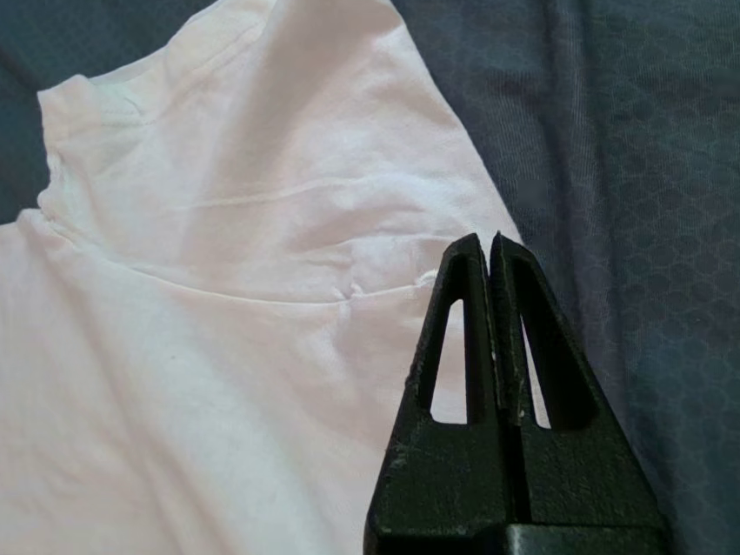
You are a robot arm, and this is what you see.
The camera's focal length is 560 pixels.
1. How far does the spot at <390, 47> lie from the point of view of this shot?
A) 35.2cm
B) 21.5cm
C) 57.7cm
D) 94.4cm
B
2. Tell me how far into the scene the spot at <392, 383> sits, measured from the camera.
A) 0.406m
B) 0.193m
B
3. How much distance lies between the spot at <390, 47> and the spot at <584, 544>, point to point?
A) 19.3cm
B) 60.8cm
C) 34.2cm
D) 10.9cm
A
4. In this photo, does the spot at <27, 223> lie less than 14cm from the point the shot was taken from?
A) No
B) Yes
A
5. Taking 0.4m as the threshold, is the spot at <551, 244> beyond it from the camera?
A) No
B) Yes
A
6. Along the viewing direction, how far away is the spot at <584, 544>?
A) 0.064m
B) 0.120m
A
